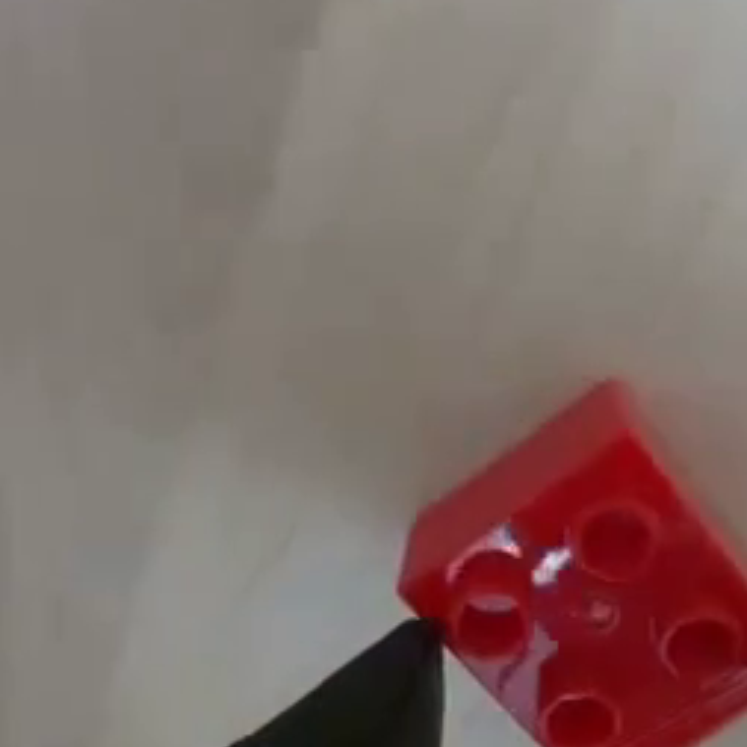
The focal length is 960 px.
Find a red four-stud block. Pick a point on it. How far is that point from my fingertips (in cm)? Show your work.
Where the fingertips would meet: at (609, 658), depth ≈ 10.9 cm
Red four-stud block: at (591, 627), depth ≈ 10.0 cm
Ahead = object depth - fingertip depth = 10.0 - 10.9 = -0.9 cm
Right of the fingertips ≈ -0.3 cm
Down from the fingertips ≈ -0.5 cm
Straight-line distance = √(ahead² + right² + down²) = √((-0.9)² + (-0.3)² + (-0.5)²) = 1.1 cm
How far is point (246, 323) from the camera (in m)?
0.102
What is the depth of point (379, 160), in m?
0.096
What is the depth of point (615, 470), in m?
0.094
